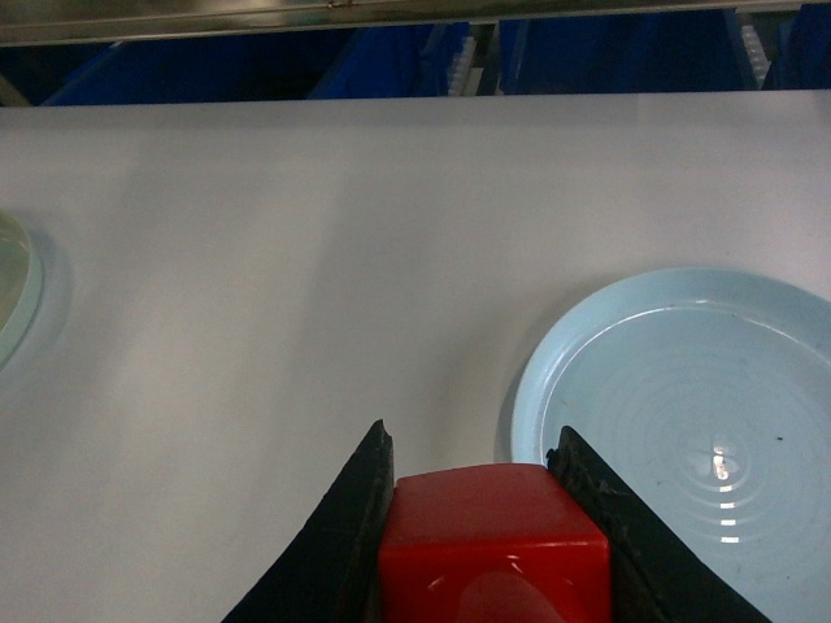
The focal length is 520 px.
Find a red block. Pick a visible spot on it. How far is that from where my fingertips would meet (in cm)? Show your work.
Where the fingertips would meet: pixel (471, 441), depth ≈ 10.1 cm
Red block: pixel (486, 544), depth ≈ 7.0 cm
Forward = object depth - fingertip depth = 7.0 - 10.1 = -3.1 cm
Right of the fingertips ≈ -0.1 cm
Down from the fingertips ≈ 0.7 cm
Distance = √(forward² + right² + down²) = √((-3.1)² + (-0.1)² + 0.7²) = 3.2 cm
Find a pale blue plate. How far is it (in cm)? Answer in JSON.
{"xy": [691, 373], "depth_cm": 25.6}
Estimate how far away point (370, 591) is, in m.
0.072
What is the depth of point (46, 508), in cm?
28.2
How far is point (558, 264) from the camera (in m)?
0.305
